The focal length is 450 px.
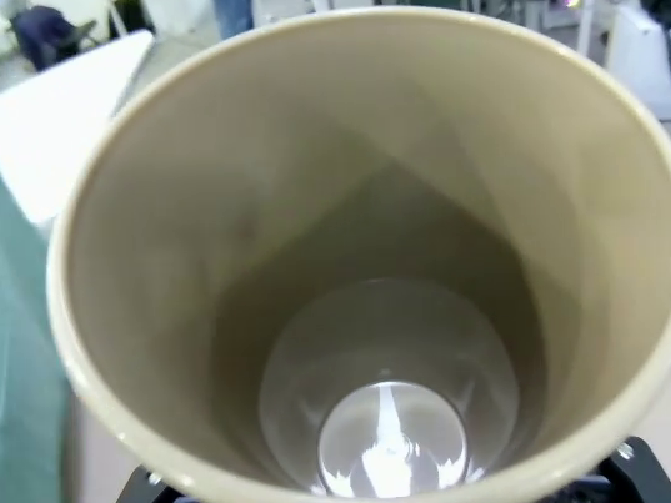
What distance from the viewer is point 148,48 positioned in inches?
34.91

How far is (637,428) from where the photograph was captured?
0.26 meters

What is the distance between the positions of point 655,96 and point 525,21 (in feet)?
2.39

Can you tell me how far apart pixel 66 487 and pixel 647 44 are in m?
2.12

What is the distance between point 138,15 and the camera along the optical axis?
3.15 m

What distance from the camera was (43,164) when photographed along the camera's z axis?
0.64 metres

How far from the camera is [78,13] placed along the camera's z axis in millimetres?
3029

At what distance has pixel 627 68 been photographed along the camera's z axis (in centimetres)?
153.2

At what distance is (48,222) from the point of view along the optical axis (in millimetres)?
554

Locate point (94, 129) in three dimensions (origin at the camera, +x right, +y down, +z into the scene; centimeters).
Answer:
(-40.7, -20.3, 67.1)

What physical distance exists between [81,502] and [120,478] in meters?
0.05

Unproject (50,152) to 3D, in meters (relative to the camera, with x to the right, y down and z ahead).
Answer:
(-0.488, -0.165, 0.658)

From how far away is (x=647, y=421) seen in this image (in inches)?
10.31

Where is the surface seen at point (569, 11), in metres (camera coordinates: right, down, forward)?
(1.397, -1.451, 2.216)

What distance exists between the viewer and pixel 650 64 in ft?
4.84
